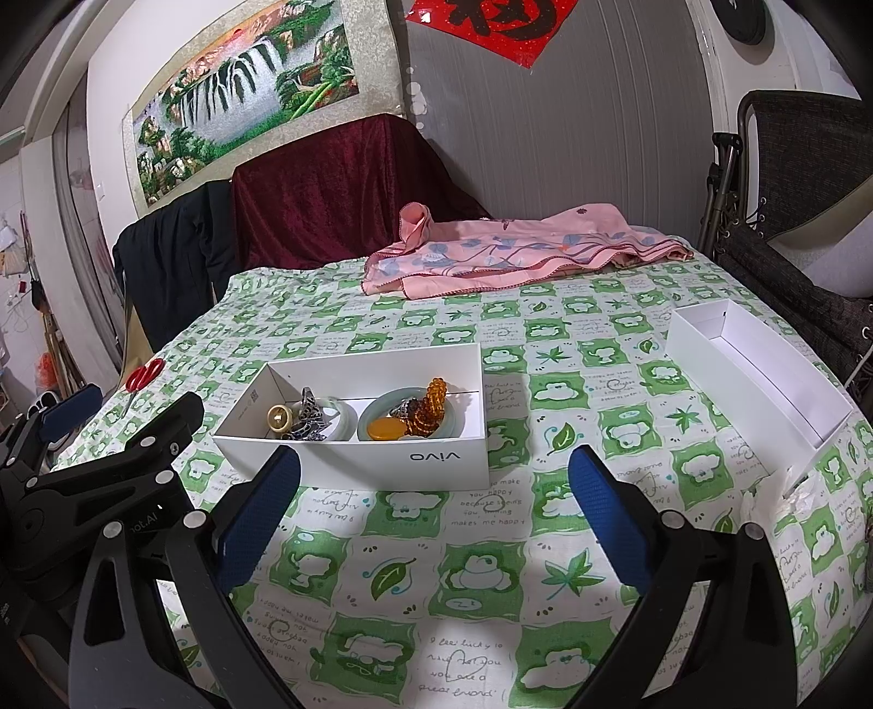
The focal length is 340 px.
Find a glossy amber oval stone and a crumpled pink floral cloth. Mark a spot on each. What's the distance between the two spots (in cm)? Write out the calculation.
Glossy amber oval stone: at (383, 427), depth ≈ 23.0 cm
Crumpled pink floral cloth: at (519, 256), depth ≈ 45.3 cm
Gap across the image ≈ 25.0 cm
Depth gap = 45.3 - 23.0 = 22.3 cm
Straight-line distance = sqrt(gap across the image^2 + depth gap^2) = sqrt(25.0^2 + 22.3^2) = 33.5 cm
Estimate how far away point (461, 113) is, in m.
0.627
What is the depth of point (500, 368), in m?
0.282
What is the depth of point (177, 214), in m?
0.713
